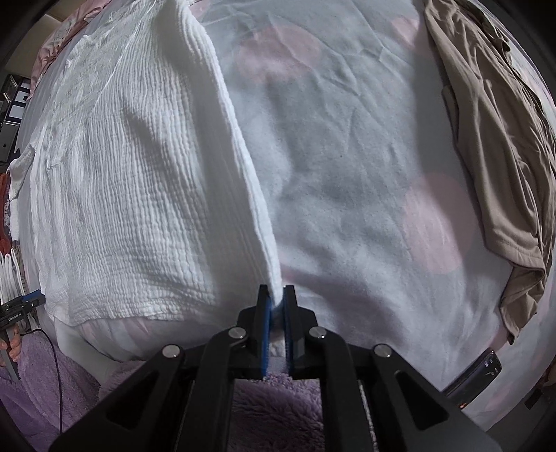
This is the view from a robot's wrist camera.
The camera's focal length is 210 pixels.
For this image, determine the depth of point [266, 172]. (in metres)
0.180 m
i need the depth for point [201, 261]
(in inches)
6.2 in
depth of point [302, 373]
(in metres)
0.072 m
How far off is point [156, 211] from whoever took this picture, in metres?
0.153 m
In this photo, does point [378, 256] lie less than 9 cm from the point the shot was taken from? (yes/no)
No
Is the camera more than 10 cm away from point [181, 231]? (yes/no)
Yes
